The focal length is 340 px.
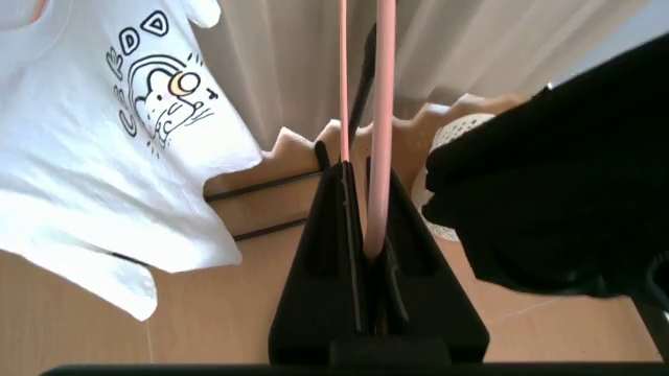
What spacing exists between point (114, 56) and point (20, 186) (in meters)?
0.22

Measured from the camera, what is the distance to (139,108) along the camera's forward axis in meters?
0.48

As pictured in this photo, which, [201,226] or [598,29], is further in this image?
[598,29]

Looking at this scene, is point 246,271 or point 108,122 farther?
point 246,271

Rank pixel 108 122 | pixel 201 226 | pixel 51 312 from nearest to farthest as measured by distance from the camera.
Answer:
pixel 108 122 → pixel 201 226 → pixel 51 312

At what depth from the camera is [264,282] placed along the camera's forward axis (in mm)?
1171

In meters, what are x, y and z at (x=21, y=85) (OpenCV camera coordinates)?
(-0.233, -0.076, 0.253)

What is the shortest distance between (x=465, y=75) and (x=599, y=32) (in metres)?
0.41

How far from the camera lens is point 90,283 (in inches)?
13.49

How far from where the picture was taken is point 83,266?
32.8cm

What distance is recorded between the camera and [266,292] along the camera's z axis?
116.0 cm

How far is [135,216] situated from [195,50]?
26.3cm

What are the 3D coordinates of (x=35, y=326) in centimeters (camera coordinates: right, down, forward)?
(-94.0, 44.1, 106.7)

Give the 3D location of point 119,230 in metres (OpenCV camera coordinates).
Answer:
(-0.227, 0.046, 0.361)

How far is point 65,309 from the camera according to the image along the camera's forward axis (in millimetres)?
1090

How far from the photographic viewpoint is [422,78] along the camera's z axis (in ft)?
3.60

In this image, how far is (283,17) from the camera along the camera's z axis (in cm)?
72.6

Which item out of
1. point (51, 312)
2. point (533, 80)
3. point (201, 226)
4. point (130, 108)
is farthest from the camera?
point (533, 80)

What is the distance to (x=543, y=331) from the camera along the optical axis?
3.910ft

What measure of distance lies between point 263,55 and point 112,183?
0.55 meters

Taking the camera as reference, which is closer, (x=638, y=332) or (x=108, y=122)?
(x=108, y=122)

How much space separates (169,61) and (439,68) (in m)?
0.80

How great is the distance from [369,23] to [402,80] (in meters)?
0.35
